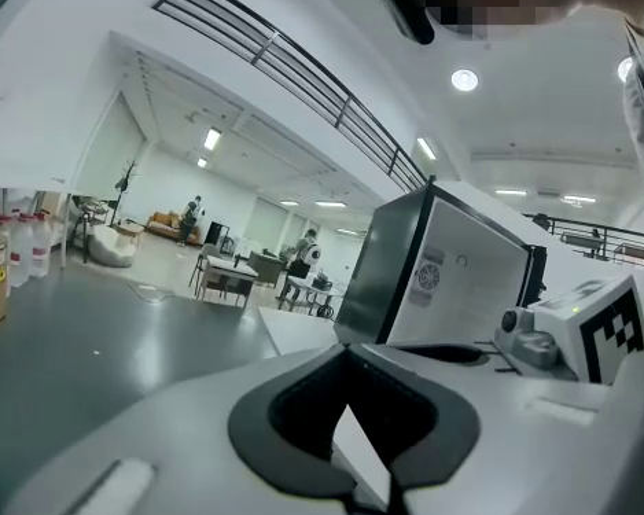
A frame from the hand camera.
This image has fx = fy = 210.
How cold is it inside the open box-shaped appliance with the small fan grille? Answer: I can't tell its inside temperature from the photo.
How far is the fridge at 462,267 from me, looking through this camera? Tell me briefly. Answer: Maybe 2.1 ft.
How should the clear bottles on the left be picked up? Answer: Grip one gently around its body and keep it upright, without squeezing hard or knocking the others over.
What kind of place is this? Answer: A large, bright indoor room with white walls
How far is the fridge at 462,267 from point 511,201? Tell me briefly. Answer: Straight line: 29.5 ft.
